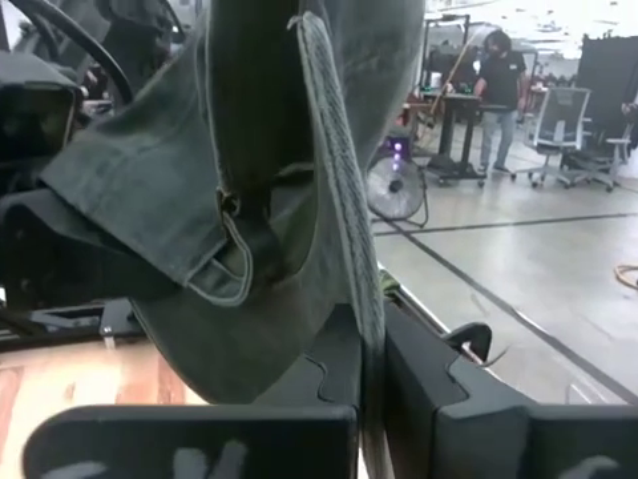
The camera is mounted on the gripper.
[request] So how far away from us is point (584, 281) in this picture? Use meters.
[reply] It's about 2.8 m away.
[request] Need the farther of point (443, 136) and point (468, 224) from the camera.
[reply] Point (443, 136) is the more distant one.
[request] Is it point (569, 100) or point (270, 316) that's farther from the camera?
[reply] Probably point (569, 100).
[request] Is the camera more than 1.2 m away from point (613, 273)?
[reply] yes
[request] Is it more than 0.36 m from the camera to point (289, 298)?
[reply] no
